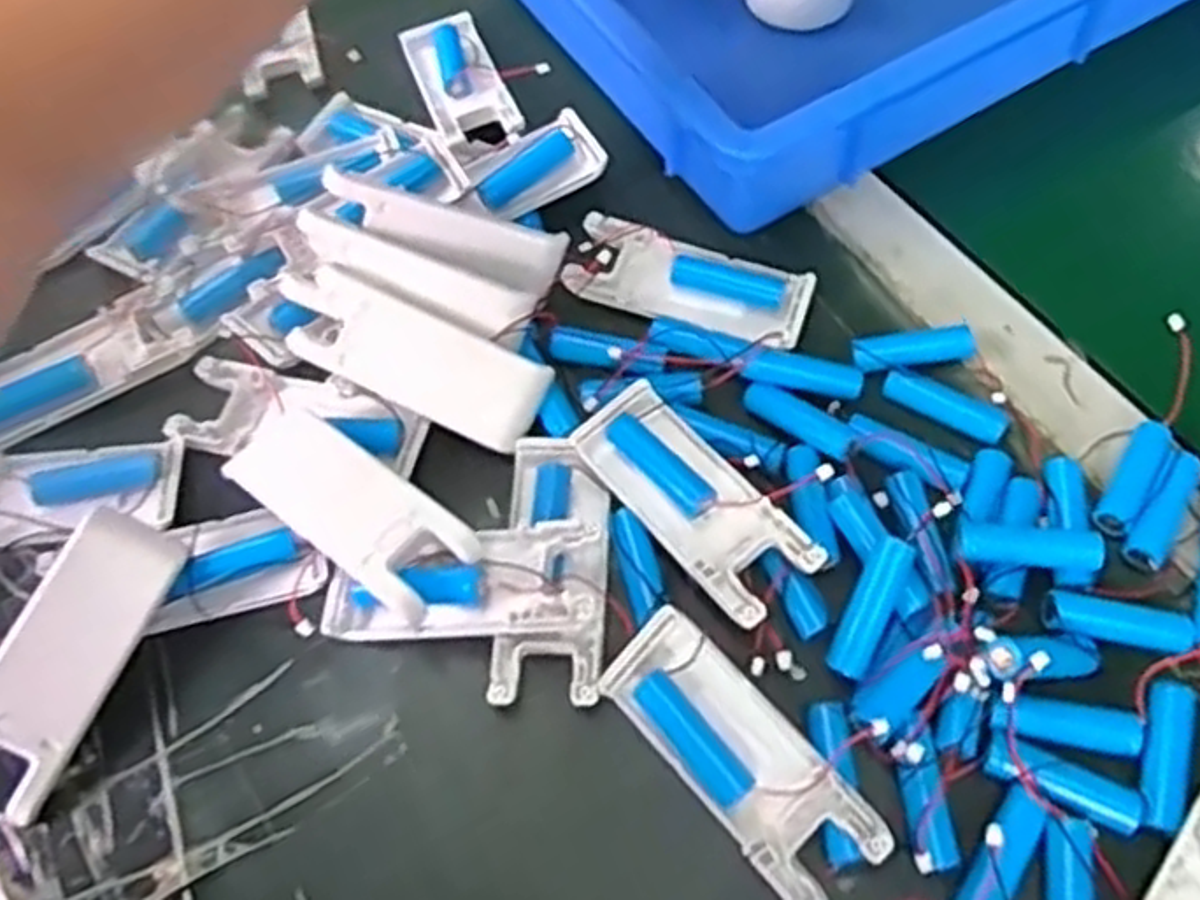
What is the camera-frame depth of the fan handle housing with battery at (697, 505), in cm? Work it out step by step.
Edge pixels: (578, 427), (767, 617)
True span across the line of sight ≈ 10.2 cm
Apparent span = √((767 − 578)² + (617 − 427)²) = 268 px
Focal length ≈ 1110 px
Distance from the camera = focal length × true span / apparent span = 1110 × 10.2 / 268 = 42.2 cm
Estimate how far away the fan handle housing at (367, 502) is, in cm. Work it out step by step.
Edge pixels: (234, 453), (426, 611)
True span across the line of sight ≈ 9.5 cm
Apparent span = √((426 − 234)² + (611 − 453)²) = 249 px
Distance from the camera = focal length × true span / apparent span = 1110 × 9.5 / 249 = 42.3 cm
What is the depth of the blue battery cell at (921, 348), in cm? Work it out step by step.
Edge pixels: (852, 358), (976, 341)
True span across the line of sight ≈ 5.3 cm
Apparent span = √((976 − 852)² + (358 − 341)²) = 125 px
Distance from the camera = focal length × true span / apparent span = 1110 × 5.3 / 125 = 47.1 cm
